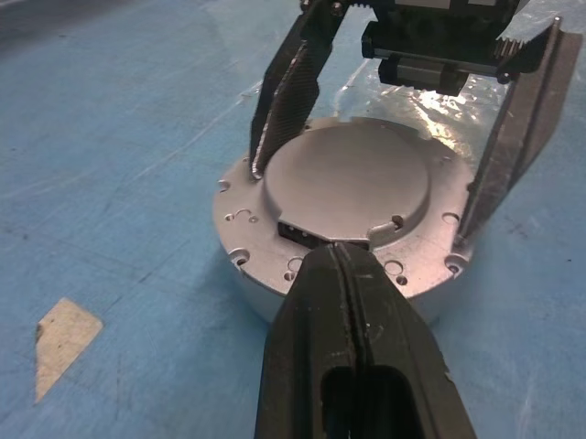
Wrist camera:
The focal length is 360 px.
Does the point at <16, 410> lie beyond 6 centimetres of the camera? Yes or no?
Yes.

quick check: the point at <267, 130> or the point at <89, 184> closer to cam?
Of the point at <267, 130> and the point at <89, 184>, the shallower in depth is the point at <267, 130>.

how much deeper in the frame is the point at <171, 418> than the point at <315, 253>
The additional distance from the camera to the point at <171, 418>, beyond the point at <315, 253>, is 2.0 centimetres.

